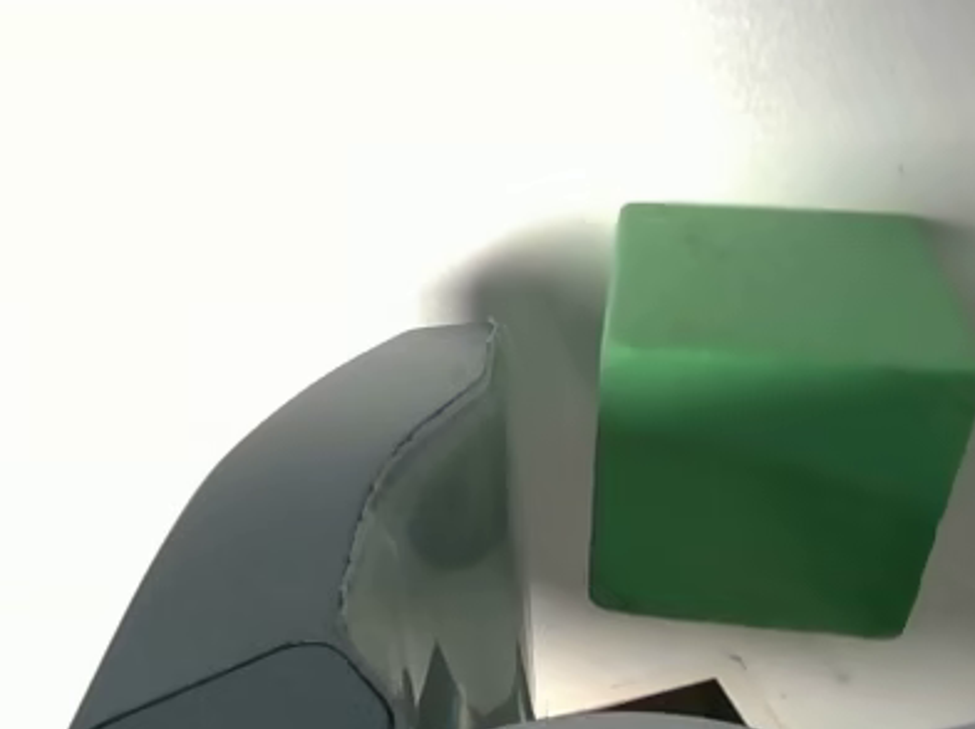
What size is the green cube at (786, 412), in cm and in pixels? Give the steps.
Actual span ≈ 5.4 cm
Edge pixels: (766, 626), (806, 212)
Span in pixels = √((806 − 766)² + (626 − 212)²) = 416 px
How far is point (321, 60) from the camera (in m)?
0.132
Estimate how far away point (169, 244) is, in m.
0.152
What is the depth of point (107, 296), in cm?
15.9
